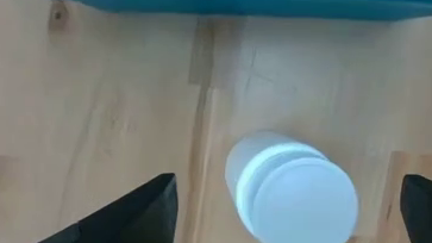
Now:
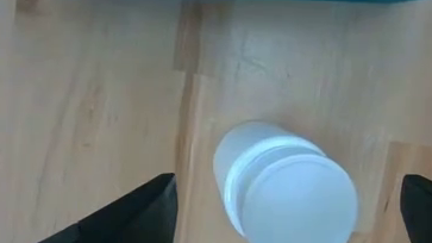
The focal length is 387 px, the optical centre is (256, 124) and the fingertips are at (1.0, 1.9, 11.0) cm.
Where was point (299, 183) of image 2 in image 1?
[303, 185]
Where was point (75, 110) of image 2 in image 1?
[98, 120]
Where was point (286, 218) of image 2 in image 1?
[291, 216]
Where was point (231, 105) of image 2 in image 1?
[241, 116]
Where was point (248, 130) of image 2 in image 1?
[257, 138]
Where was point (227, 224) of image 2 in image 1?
[240, 225]
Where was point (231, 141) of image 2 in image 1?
[241, 148]
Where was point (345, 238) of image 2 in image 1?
[346, 234]
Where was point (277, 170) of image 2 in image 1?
[283, 173]
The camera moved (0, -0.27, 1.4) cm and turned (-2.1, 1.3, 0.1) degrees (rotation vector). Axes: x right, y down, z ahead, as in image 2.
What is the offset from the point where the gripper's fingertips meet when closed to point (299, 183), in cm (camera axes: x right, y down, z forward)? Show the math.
In image 1: (303, 185)
Lens distortion: small
Without the rotation = (303, 185) rotated by (2.1, -1.3, -0.1) degrees = (294, 170)
Parallax in y = 170 − 183 = -13 px
Pixels from centre = 170 − 124 = 46 px
Depth = (focal length × move down − pixels from centre × move ahead) ÷ parallax = (387 × (-0.27) − 46 × 1.4) ÷ (-13) = (-104.49 − 64.4) ÷ (-13) = -168.89 ÷ (-13) = 13.0 cm
Right of the camera = (x − centre x) × depth ÷ focal length = (299 − 256) × 13.0 ÷ 387 = 1.4 cm
Down from the camera = (y − centre y) × depth ÷ focal length = (183 − 124) × 13.0 ÷ 387 = 2.0 cm
From the fingertips = (right, down, depth) − fingertips = (1.4, 2.0, 13.0) − (1.0, 1.9, 11.0) = (0.4, 0.1, 2.0) cm
Is that point where the fingertips would close? no
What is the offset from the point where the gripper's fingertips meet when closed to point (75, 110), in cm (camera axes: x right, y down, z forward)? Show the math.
In image 1: (98, 120)
Lens distortion: small, but the parallax is too slight for a reliable depth
Depth by eye ≈ 17.9 cm
Right of the camera = (x − centre x) × depth ÷ focal length = (75 − 256) × 17.9 ÷ 387 = -8.4 cm
Down from the camera = (y − centre y) × depth ÷ focal length = (110 − 124) × 17.9 ÷ 387 = -0.6 cm
From the fingertips = (right, down, depth) − fingertips = (-8.4, -0.6, 17.9) − (1.0, 1.9, 11.0) = (-9.4, -2.5, 6.9) cm
Is that point where the fingertips would close? no
